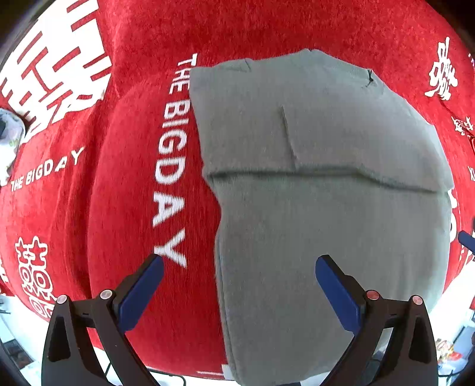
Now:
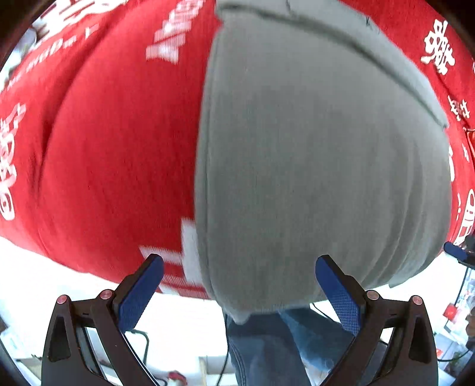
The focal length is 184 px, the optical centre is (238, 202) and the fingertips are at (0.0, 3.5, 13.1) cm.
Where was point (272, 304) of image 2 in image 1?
[292, 376]
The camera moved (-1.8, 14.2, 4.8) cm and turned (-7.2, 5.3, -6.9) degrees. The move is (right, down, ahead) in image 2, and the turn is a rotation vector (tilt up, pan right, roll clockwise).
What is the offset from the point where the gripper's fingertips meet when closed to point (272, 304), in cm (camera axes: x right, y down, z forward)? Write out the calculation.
In image 1: (292, 376)
Lens distortion: too large to triangulate
Depth by eye ≈ 13.8 cm
Right of the camera ≈ 2.9 cm
Down from the camera ≈ 8.7 cm
From the fingertips = (right, down, depth) - fingertips = (2.9, 8.7, 13.8) - (0.0, 3.5, 13.1) = (2.9, 5.2, 0.7) cm
Between the fingers? no
